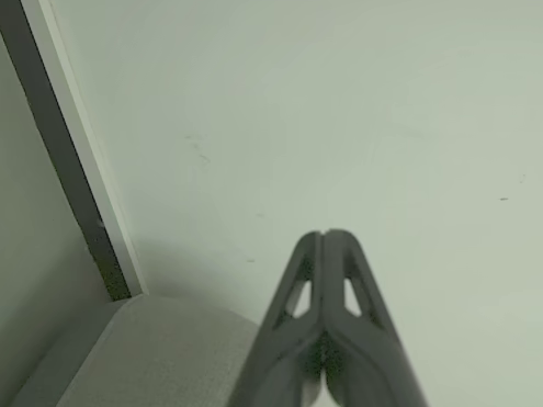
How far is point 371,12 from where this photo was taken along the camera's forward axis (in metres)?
0.463

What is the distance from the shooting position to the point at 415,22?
0.459 meters

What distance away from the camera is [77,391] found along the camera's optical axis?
0.545 m

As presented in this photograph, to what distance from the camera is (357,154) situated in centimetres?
54.2

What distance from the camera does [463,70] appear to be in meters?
0.468

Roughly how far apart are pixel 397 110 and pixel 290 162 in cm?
12.8

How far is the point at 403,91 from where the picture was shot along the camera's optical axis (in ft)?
1.620

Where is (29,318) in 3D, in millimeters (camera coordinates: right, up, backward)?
(-267, -127, -614)

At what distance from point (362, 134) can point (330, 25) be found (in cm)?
11.0

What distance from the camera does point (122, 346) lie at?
58.0 centimetres

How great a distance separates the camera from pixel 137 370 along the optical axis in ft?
1.846

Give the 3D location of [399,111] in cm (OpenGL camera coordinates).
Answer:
(12.2, 8.8, -50.5)

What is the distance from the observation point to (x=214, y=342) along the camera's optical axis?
0.610 m

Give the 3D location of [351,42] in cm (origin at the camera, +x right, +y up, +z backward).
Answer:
(7.2, 14.6, -48.1)
